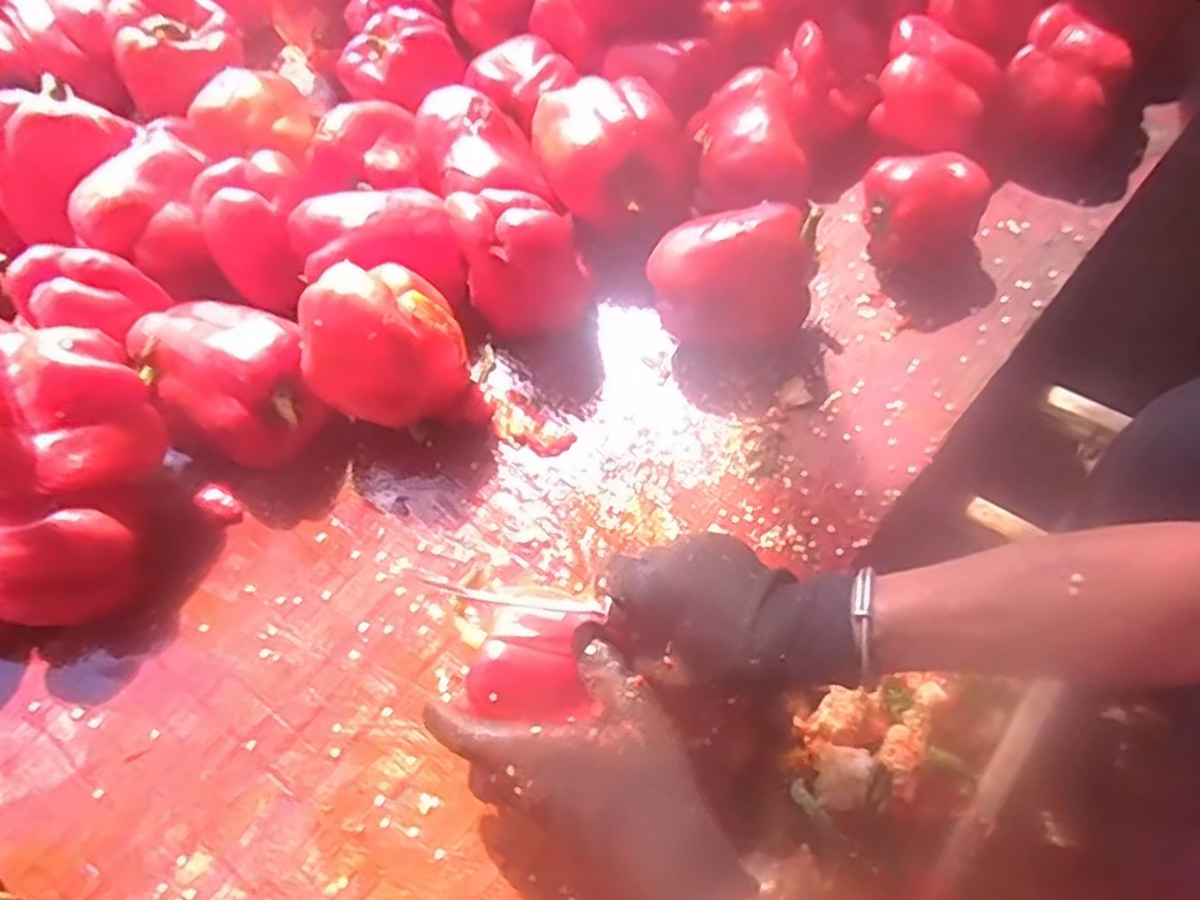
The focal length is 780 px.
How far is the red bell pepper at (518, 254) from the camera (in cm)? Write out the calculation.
Opposite edges: (518, 191), (518, 337)
Real size ~ 10.0 cm
Size in the image = 337 - 191 = 146 px
Distance from the camera = focal length * real size / size in the image = 780 * 10.0 / 146 = 53.4 cm
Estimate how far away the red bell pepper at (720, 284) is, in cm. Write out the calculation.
Opposite edges: (645, 270), (813, 270)
Real size ~ 11.3 cm
Size in the image = 813 - 645 = 168 px
Distance from the camera = focal length * real size / size in the image = 780 * 11.3 / 168 = 52.5 cm
